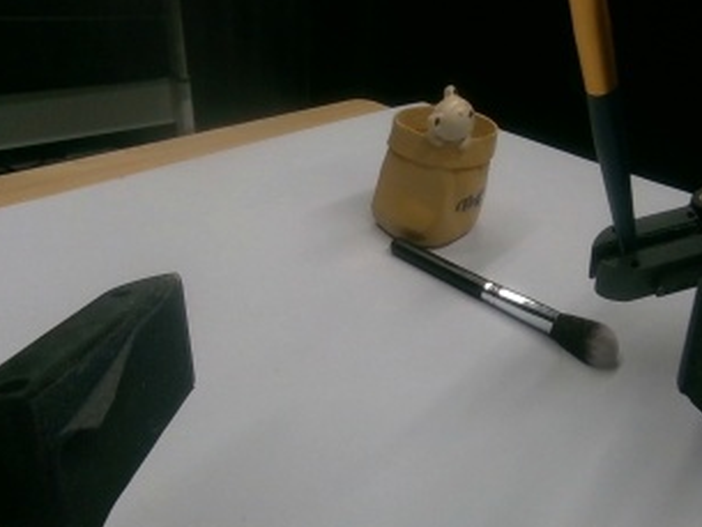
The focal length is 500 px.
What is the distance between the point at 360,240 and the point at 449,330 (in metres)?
0.103

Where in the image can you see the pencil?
(601, 81)

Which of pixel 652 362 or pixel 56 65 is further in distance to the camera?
pixel 56 65

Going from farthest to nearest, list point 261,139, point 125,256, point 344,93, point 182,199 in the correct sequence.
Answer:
point 344,93 → point 261,139 → point 182,199 → point 125,256

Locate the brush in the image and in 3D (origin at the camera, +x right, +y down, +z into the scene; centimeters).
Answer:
[505,302], at (9.2, 2.3, 29.0)

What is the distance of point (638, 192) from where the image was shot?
1.507ft

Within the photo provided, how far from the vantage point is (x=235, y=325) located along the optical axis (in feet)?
0.890

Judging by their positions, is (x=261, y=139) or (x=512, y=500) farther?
(x=261, y=139)

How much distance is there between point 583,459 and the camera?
214 mm

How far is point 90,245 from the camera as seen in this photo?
0.323m

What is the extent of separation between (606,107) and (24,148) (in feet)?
5.777

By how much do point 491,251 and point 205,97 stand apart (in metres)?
1.652

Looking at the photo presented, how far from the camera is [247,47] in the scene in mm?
1820

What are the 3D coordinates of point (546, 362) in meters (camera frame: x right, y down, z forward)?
(0.106, 0.054, 0.263)

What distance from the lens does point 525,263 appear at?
342mm

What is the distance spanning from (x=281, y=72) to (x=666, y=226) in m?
1.878

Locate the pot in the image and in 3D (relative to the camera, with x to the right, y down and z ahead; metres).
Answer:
(436, 178), at (0.055, -0.054, 0.317)

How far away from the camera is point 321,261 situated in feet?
1.072

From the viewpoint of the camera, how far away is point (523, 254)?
13.82 inches

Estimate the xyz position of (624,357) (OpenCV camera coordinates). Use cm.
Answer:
(15.4, 5.3, 27.0)
